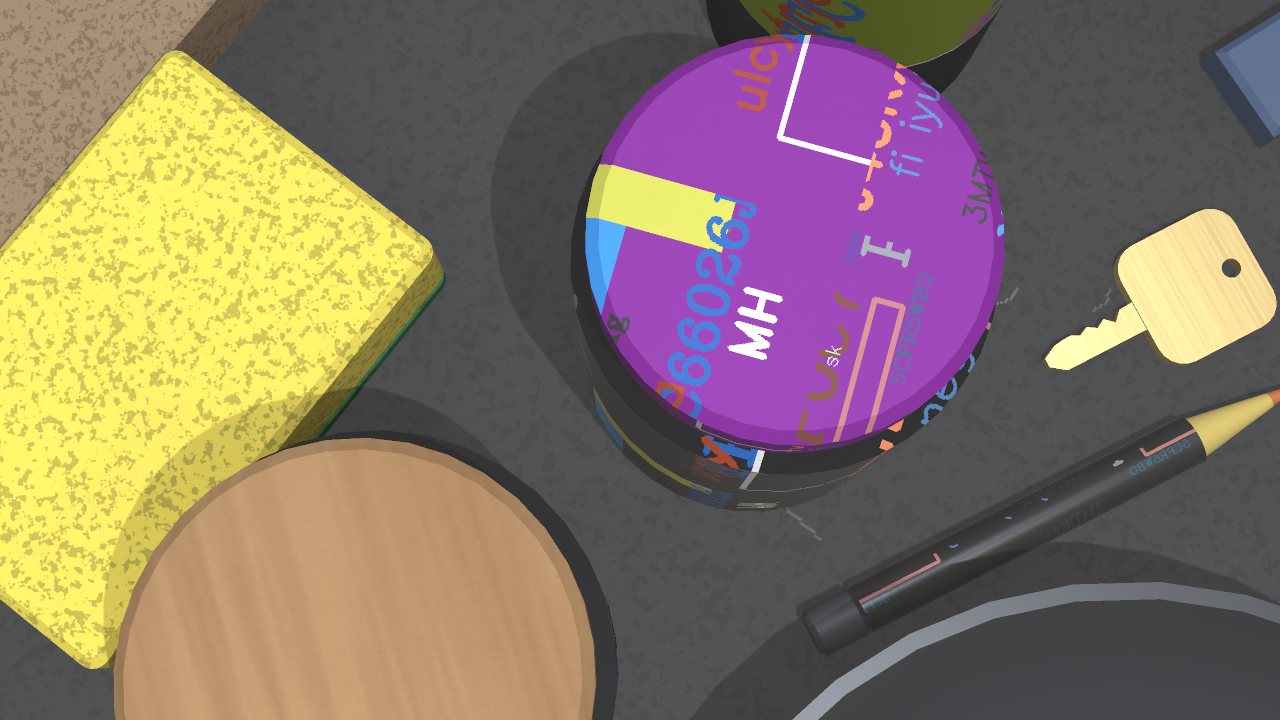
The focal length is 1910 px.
- the sponge seen at (177, 336) vs pixel (402, 571) farther: The sponge seen at (177, 336).
- the jar seen at (782, 269) vs pixel (982, 367) farther: Pixel (982, 367).
- the key seen at (1180, 295) vs pixel (676, 73) farther: The key seen at (1180, 295).
- pixel (601, 615) vs pixel (969, 541) farther: Pixel (969, 541).
- depth of the pen seen at (1025, 525): 37.8 cm.
